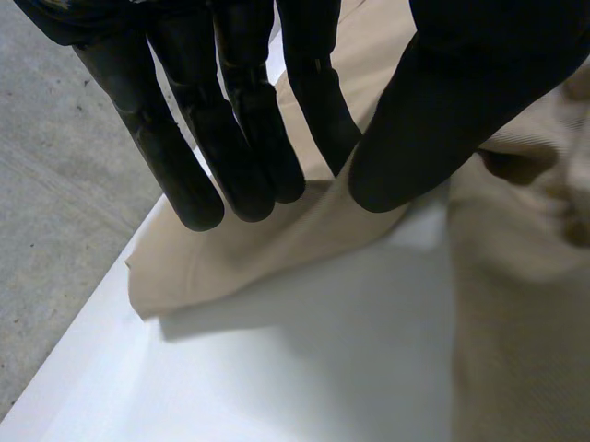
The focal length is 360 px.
Need depth of the surface at column 70, row 412 from the camera. No need to be exact. Tell me briefly.
Its depth is about 29cm.
depth check: the surface at column 68, row 381 vs the surface at column 6, row 255, which is farther
Tell me briefly.
Probably the surface at column 6, row 255.
Along the viewing direction, how far away is the surface at column 121, row 301? No need to be exact. Tell me briefly.
It's about 38cm away.
